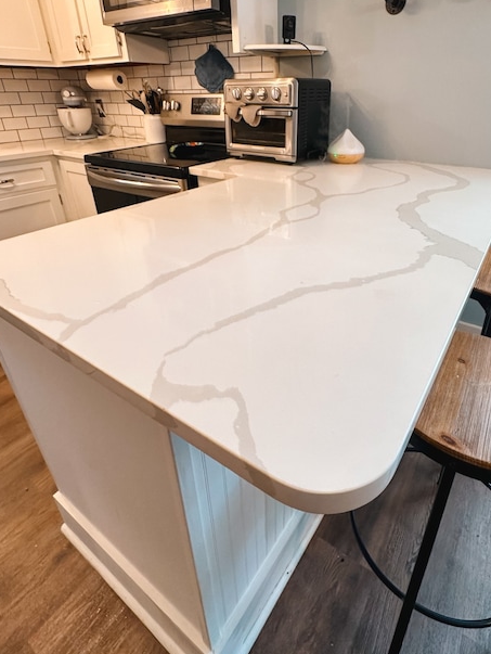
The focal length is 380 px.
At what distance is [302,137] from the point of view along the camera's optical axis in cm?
156

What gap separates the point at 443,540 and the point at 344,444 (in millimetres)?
1141

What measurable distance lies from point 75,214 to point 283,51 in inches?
66.9

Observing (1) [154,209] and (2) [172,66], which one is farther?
(2) [172,66]

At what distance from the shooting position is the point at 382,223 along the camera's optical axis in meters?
0.88

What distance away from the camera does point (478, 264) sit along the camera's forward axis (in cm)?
68

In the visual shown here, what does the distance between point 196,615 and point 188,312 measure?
2.28ft

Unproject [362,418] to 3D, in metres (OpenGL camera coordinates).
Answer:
(0.12, -0.09, -0.40)

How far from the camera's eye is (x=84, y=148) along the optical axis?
2404 mm

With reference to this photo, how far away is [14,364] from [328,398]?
81 centimetres

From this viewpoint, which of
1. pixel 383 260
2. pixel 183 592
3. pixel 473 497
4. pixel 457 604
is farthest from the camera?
pixel 473 497

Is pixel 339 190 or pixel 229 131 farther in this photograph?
pixel 229 131

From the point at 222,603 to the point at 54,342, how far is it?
0.69m

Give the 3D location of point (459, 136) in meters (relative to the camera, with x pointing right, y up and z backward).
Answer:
(0.93, 0.83, -1.47)

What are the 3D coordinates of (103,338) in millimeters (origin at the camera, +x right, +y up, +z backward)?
(-189, -10, -545)

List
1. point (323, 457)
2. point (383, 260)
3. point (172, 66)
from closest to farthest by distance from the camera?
point (323, 457), point (383, 260), point (172, 66)

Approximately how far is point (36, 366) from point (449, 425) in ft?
2.72

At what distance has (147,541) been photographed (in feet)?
2.98

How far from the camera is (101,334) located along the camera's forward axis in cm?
55

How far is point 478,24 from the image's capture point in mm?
1251

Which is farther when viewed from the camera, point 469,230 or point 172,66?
point 172,66

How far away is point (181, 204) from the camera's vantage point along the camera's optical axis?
1.08m

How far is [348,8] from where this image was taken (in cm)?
150
